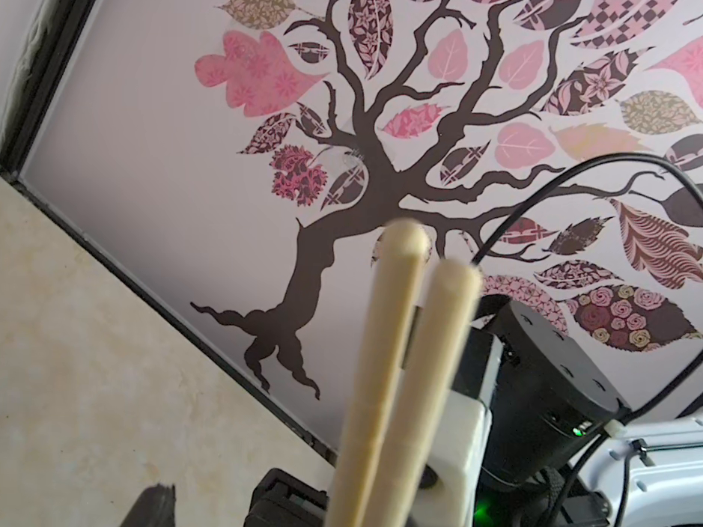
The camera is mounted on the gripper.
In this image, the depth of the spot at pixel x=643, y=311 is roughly 75.7 centimeters.
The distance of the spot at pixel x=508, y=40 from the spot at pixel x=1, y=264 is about 70.4 centimeters.
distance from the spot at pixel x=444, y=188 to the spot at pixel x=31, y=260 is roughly 58.2 centimeters
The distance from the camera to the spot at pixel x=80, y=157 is 76.0 centimeters.
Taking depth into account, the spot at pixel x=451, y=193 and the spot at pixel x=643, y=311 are 28.8 centimeters apart.
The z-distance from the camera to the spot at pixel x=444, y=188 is 72.8 centimeters.
